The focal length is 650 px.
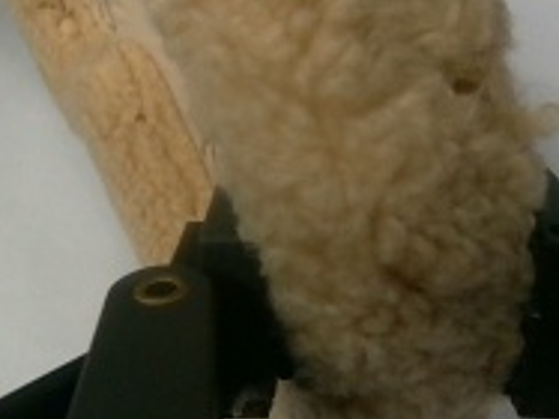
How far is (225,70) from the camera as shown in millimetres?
70

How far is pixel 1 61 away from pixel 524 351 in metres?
0.258

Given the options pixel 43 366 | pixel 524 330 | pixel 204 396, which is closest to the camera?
pixel 204 396

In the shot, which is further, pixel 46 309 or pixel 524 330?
pixel 46 309

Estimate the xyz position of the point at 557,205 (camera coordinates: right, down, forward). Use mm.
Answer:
(36, -1, 81)

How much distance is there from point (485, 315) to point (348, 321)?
0.017 meters

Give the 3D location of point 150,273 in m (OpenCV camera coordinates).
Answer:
(-0.015, 0.007, 0.078)

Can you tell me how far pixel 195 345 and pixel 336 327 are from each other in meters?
0.018

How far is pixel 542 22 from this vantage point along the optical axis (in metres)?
0.212

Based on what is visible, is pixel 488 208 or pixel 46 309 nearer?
pixel 488 208

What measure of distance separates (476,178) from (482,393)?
0.028 metres

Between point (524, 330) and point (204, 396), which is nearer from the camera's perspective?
point (204, 396)

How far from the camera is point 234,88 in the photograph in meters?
0.071

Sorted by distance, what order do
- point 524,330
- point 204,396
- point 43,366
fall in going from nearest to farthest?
point 204,396 → point 524,330 → point 43,366

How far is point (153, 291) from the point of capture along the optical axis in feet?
0.251

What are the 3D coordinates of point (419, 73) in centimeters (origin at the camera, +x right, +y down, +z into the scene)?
(1.6, -1.5, 7.1)

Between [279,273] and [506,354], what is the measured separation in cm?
3.0

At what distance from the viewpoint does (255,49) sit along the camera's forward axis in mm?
69

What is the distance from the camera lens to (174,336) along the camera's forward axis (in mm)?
67

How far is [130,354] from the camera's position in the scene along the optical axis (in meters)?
0.065

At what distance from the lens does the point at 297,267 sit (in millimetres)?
75

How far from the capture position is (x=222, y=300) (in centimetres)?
8.0
